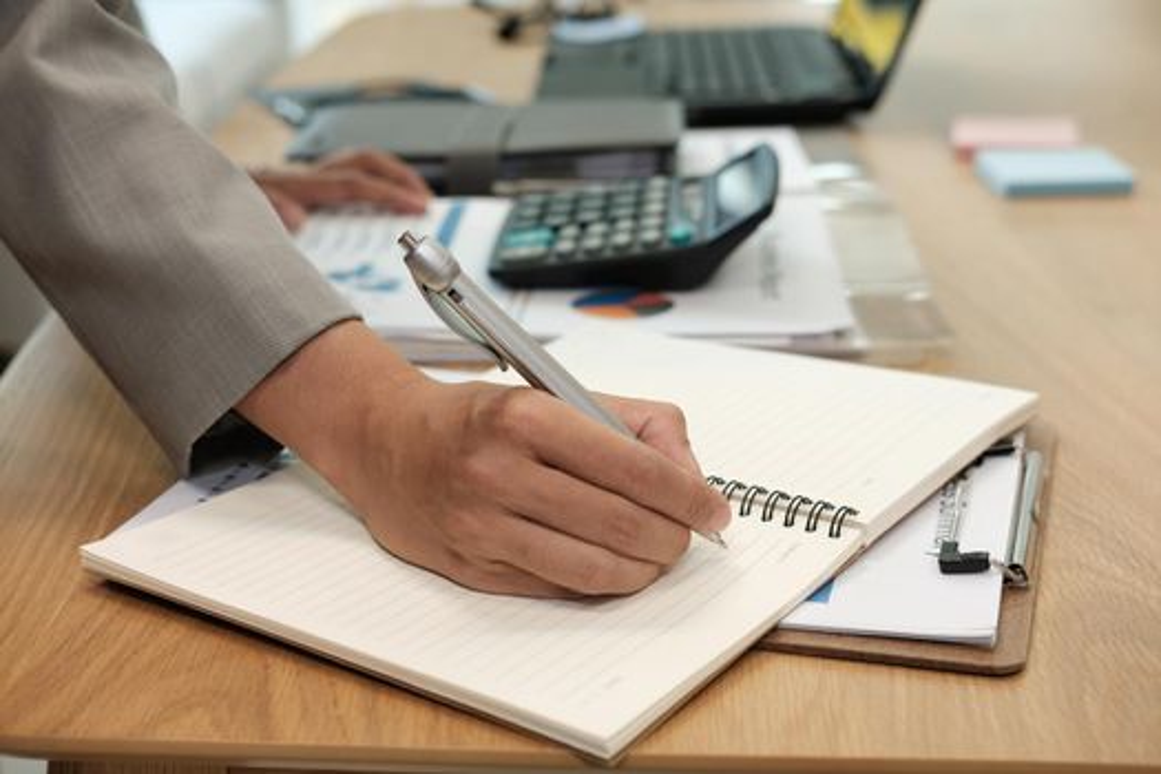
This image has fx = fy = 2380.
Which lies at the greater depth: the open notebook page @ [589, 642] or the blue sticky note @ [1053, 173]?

blue sticky note

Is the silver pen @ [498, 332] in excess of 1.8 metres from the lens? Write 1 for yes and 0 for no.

0

